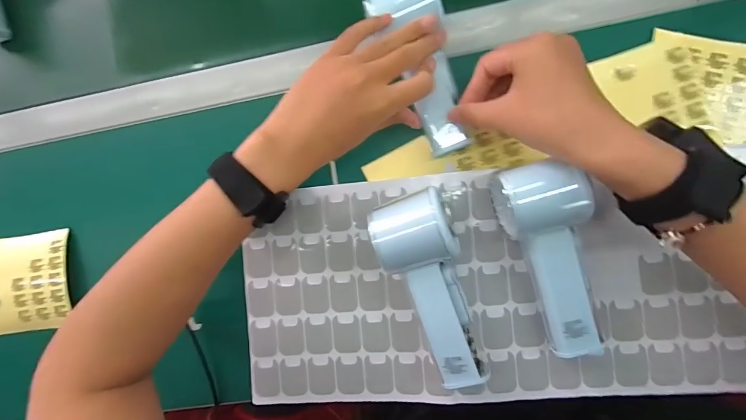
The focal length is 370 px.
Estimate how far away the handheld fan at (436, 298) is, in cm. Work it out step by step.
Endpoints: (397, 199), (471, 385)
Physical size ≈ 16.1 cm
Apparent size = √((471 - 397)² + (385 - 199)²) = 200 px
Depth = focal length · physical size / apparent size = 370 · 16.1 / 200 = 29.8 cm
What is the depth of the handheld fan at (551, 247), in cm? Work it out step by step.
Endpoints: (536, 162), (574, 357)
Physical size ≈ 15.5 cm
Apparent size = √((574 - 536)² + (357 - 162)²) = 199 px
Depth = focal length · physical size / apparent size = 370 · 15.5 / 199 = 28.8 cm
